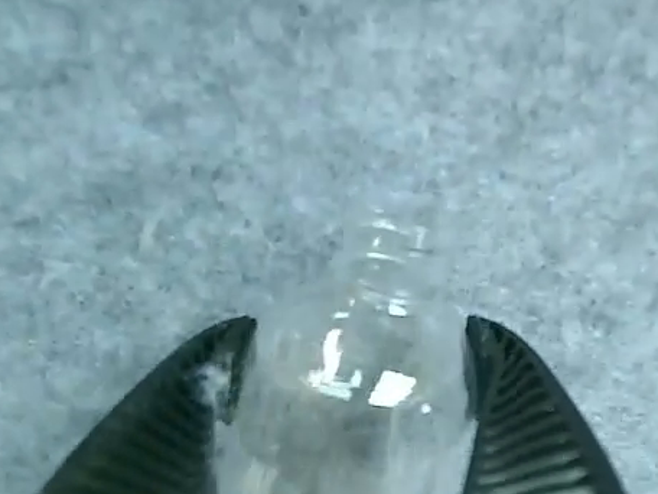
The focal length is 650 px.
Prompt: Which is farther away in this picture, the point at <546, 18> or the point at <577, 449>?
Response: the point at <546, 18>

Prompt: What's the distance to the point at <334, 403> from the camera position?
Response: 0.133 m

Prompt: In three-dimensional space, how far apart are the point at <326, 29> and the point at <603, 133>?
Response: 0.054 m

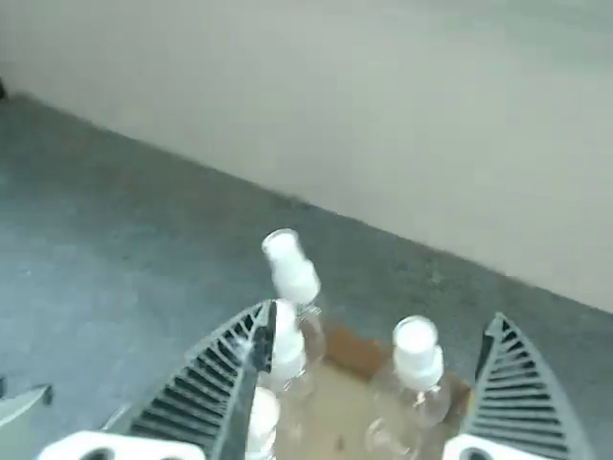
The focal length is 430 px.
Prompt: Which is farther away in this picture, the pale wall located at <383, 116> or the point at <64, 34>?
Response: the point at <64, 34>

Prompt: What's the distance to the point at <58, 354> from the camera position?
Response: 0.326 m

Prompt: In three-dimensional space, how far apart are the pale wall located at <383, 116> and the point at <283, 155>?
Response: 0.123 m

